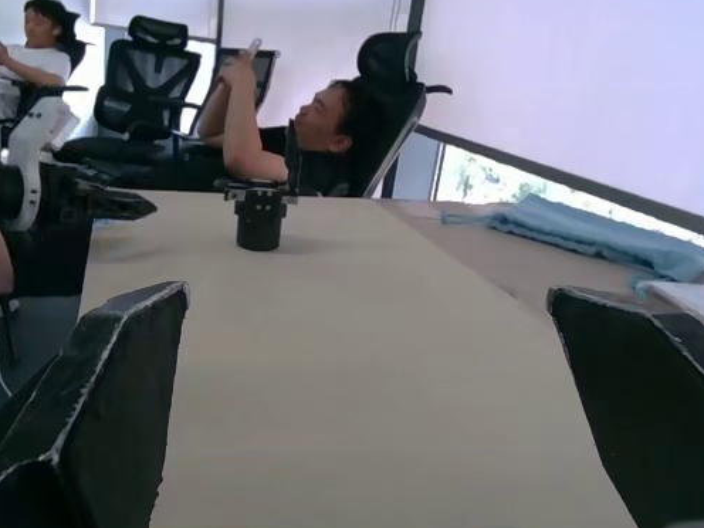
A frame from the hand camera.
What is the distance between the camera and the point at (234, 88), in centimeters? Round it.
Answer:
123 cm.
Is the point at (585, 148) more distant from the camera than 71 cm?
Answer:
Yes.
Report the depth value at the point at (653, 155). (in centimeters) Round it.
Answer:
100 cm.
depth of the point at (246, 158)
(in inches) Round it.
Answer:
45 in.
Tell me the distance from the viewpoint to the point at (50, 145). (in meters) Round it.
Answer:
0.52 m.
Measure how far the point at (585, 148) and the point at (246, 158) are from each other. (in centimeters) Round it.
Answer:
69 cm.
